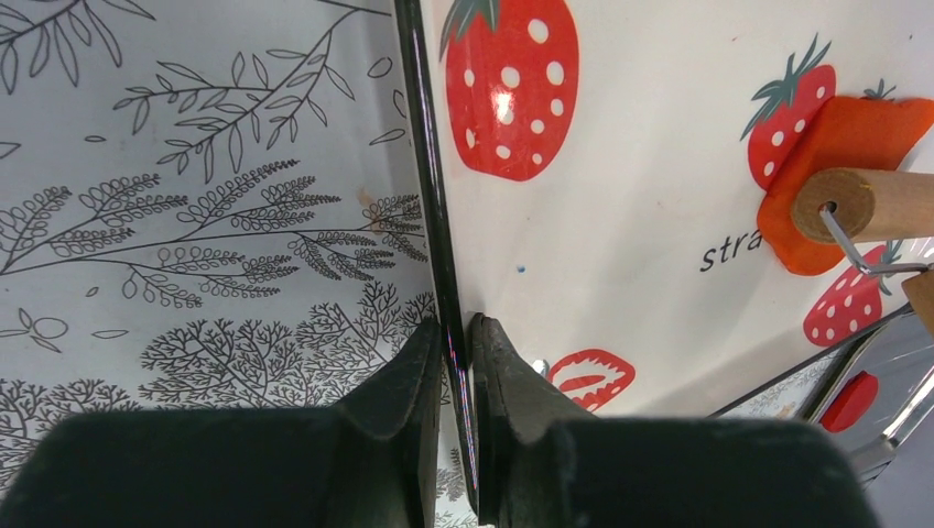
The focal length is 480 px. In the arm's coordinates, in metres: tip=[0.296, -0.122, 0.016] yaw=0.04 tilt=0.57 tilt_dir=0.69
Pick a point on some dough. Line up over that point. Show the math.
Dough: at (849, 132)
Spot straight below the gripper: (457, 322)
Offset right in the picture ≈ 0.175 m
Offset up in the picture ≈ 0.042 m
Picture right, in the arm's axes = (cos(yaw), sin(yaw)) = (cos(0.04), sin(0.04)) = (0.999, 0.040)
Picture up, in the arm's axes = (-sin(yaw), cos(yaw)) = (-0.040, 0.999)
Move = offset right * picture right + offset up * picture up = 0.175 * (0.999, 0.040) + 0.042 * (-0.040, 0.999) = (0.173, 0.049) m
Goal = tip + move = (0.296, -0.122) + (0.173, 0.049) = (0.469, -0.073) m
Length of the move = sqrt(0.173^2 + 0.049^2) = 0.180 m
Lined up before moving (within 0.02 m)? 0.180 >= 0.02, so no
